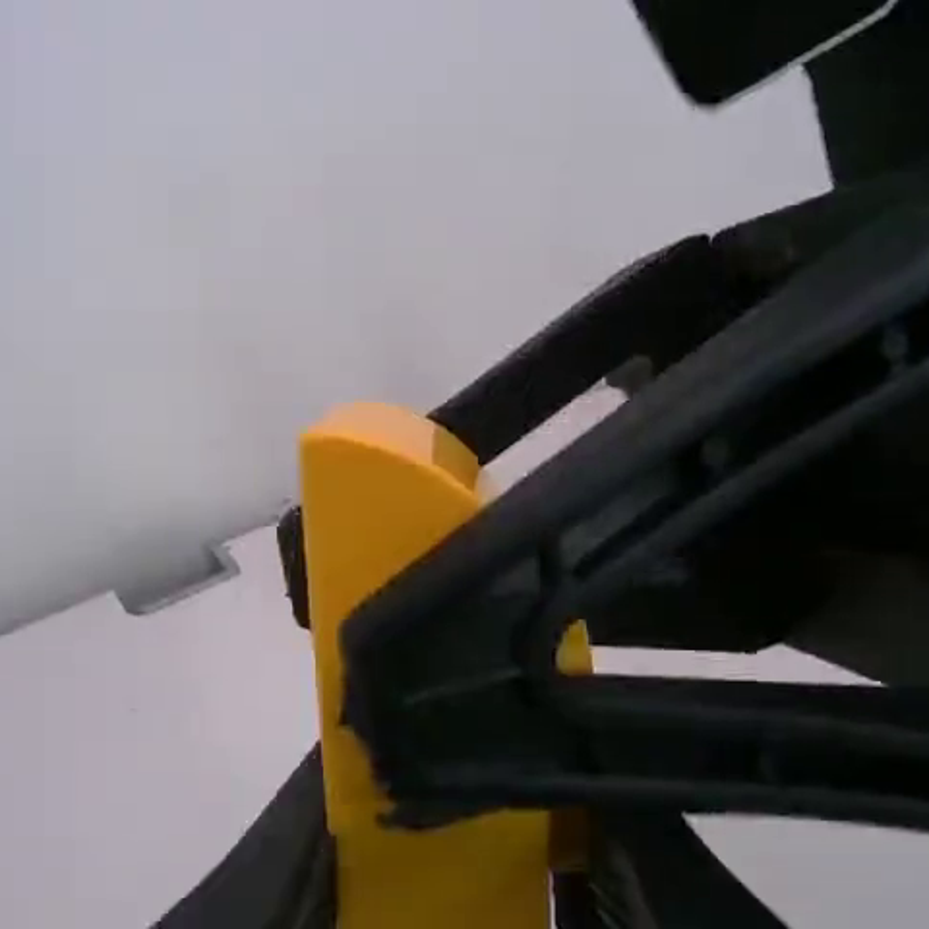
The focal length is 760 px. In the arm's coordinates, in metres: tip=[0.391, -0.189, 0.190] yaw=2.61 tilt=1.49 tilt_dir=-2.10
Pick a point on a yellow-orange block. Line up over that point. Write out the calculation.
Yellow-orange block: at (380, 527)
Where the gripper would land: (467, 746)
Offset right in the image: about -0.008 m
Offset up in the image: about -0.013 m (as if seen from straight overhead; perspective puts the point's pixel above the landing spot)
Image right, in the arm's axes = (cos(yaw), sin(yaw)) = (cos(2.61), sin(2.61)) = (-0.862, 0.507)
Image up, in the arm's axes = (-sin(yaw), cos(yaw)) = (-0.507, -0.862)
Move = offset right * image right + offset up * image up = -0.008 * (-0.862, 0.507) + (-0.013) * (-0.507, -0.862) = (0.013, 0.007) m
Goal = tip + move = (0.391, -0.189) + (0.013, 0.007) = (0.404, -0.182) m
Distance to move = sqrt(0.013^2 + 0.007^2) = 0.015 m
Lined up before moving (within 0.02 m)? 0.015 < 0.02, so yes
